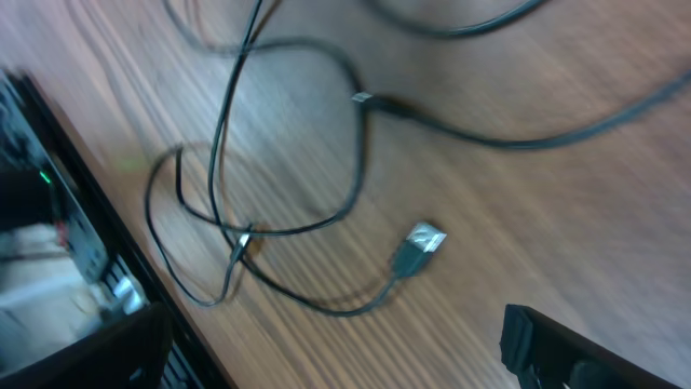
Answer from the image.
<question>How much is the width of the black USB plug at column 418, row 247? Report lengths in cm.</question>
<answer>1.6</answer>
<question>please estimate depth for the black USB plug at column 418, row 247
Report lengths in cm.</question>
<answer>18.3</answer>
